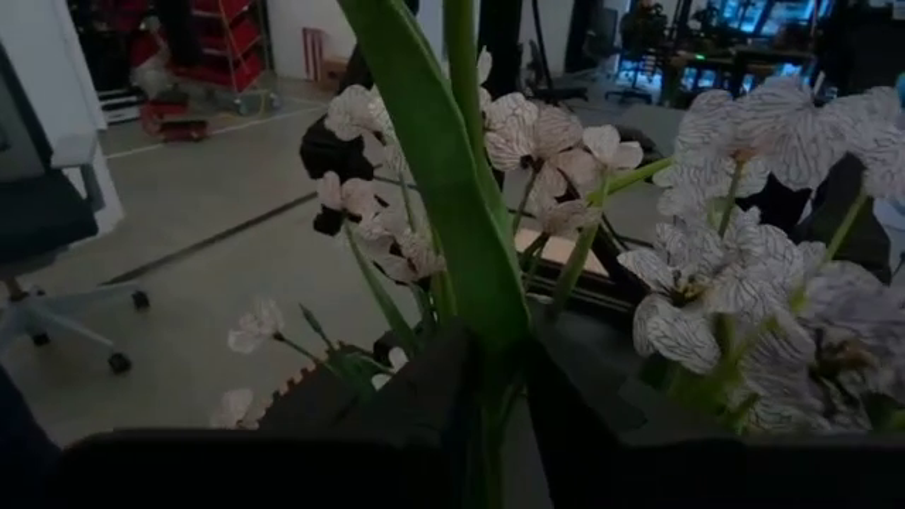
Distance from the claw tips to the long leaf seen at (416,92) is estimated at 6 cm.
